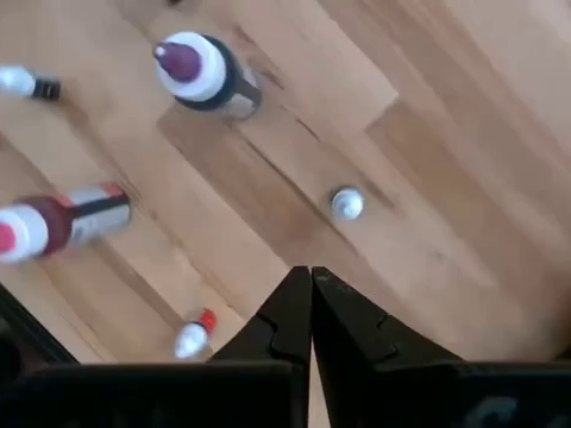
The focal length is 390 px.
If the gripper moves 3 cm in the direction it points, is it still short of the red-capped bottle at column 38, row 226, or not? yep
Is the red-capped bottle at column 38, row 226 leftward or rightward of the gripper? left
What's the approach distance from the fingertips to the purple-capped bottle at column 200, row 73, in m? 0.074 m
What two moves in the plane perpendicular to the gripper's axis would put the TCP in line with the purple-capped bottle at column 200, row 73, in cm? left 4.2 cm, then up 5.5 cm
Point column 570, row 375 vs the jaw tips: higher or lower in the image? lower
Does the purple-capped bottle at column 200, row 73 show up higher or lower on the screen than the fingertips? higher
